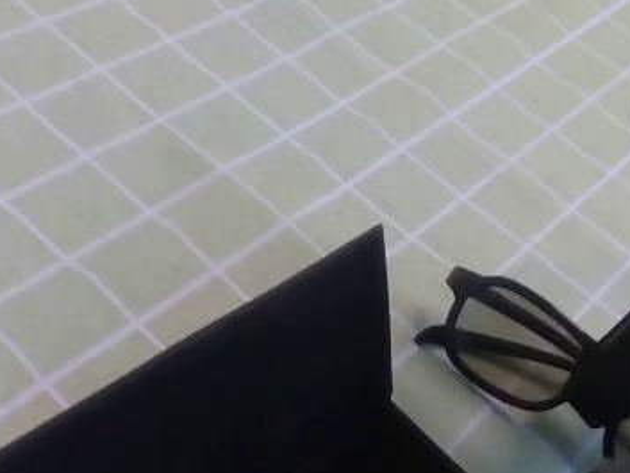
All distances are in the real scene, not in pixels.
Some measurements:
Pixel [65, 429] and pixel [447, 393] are 9 inches apart.
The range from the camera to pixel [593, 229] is 23 inches.
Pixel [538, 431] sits 18 inches from the camera.
